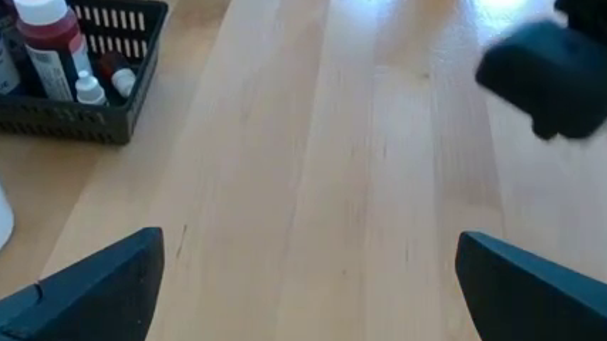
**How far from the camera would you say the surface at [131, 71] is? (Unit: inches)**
I'd estimate 13.4 inches.

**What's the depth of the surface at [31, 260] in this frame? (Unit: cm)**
About 26.0 centimeters.

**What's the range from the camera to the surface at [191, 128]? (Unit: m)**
It's 0.335 meters away.

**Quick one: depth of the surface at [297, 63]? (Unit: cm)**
I'd say 39.3 centimeters.

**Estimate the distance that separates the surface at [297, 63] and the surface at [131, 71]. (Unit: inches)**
About 5.4 inches, straight-line.

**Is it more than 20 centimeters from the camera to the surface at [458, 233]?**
yep

